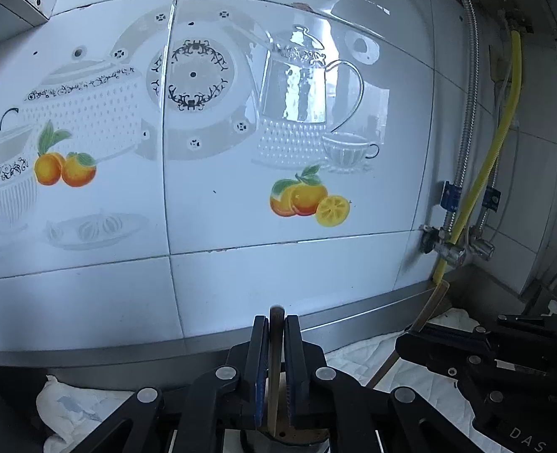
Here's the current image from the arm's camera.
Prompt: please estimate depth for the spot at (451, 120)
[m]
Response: 0.315 m or so.

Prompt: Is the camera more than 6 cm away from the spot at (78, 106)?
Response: Yes.

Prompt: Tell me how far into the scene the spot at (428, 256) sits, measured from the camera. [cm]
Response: Around 40.6 cm.

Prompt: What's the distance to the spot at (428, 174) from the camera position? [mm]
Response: 332 mm from the camera.

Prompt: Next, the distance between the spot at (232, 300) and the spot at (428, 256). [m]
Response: About 0.347 m apart.

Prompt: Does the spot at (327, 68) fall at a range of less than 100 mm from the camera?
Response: No.

